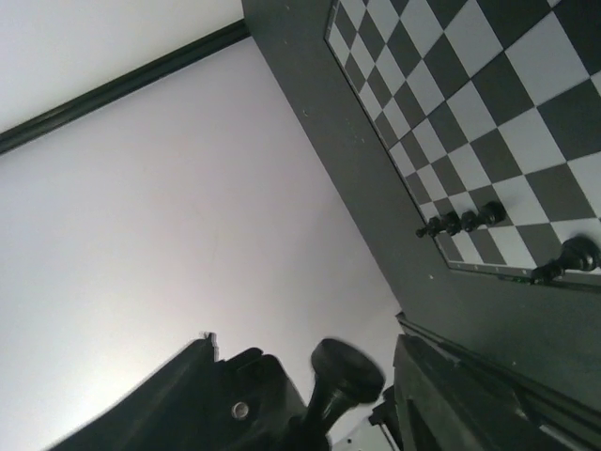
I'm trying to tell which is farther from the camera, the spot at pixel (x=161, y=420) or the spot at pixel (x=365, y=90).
That would be the spot at pixel (x=365, y=90).

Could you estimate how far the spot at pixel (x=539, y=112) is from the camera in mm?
Roughly 180 millimetres from the viewpoint.

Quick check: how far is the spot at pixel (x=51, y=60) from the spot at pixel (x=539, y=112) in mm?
783 millimetres or so.

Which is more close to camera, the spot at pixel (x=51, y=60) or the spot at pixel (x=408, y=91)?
It looks like the spot at pixel (x=408, y=91) is nearer.

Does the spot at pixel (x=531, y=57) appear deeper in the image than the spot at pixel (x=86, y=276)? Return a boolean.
False

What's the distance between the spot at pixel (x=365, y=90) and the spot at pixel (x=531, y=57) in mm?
~193 millimetres

